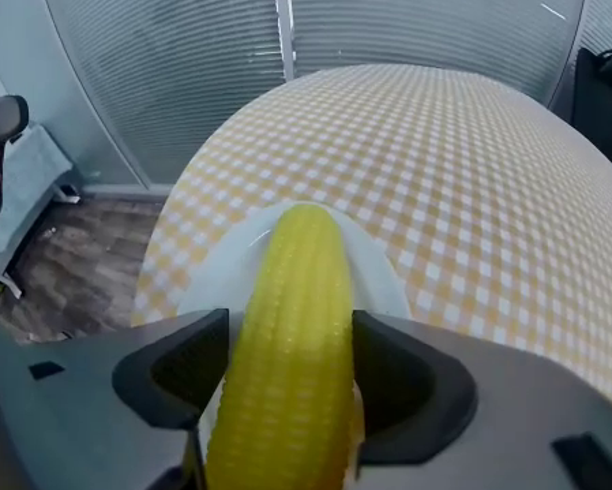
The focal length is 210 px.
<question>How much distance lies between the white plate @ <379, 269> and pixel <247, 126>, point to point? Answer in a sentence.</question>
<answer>The 3D distance between the white plate @ <379, 269> and pixel <247, 126> comes to 242 millimetres.</answer>
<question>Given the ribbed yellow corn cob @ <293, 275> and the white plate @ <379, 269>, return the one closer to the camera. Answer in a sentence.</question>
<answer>Of the two, the ribbed yellow corn cob @ <293, 275> and the white plate @ <379, 269>, the one nearest the camera is the ribbed yellow corn cob.</answer>
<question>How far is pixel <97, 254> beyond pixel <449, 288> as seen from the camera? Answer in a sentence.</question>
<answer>Relative to the camera, pixel <97, 254> is deeper than pixel <449, 288> by 844 millimetres.</answer>
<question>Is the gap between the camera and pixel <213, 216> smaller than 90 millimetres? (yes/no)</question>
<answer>no</answer>
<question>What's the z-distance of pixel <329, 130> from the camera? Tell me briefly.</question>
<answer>The depth of pixel <329, 130> is 224 millimetres.</answer>
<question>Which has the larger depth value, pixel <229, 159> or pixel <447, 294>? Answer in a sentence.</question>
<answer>Of the pair pixel <229, 159> and pixel <447, 294>, the one farther out is pixel <229, 159>.</answer>
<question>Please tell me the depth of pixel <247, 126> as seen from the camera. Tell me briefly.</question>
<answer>In camera coordinates, pixel <247, 126> has a depth of 240 millimetres.</answer>
